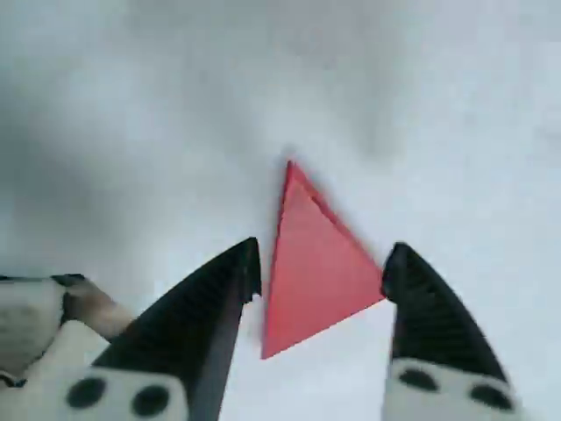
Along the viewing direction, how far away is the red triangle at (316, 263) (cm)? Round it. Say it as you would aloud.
Sixteen centimetres.

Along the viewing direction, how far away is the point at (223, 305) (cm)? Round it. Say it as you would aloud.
Ten centimetres.

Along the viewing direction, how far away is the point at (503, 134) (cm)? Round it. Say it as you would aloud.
Fourteen centimetres.

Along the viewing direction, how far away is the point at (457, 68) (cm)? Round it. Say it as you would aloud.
Thirteen centimetres.

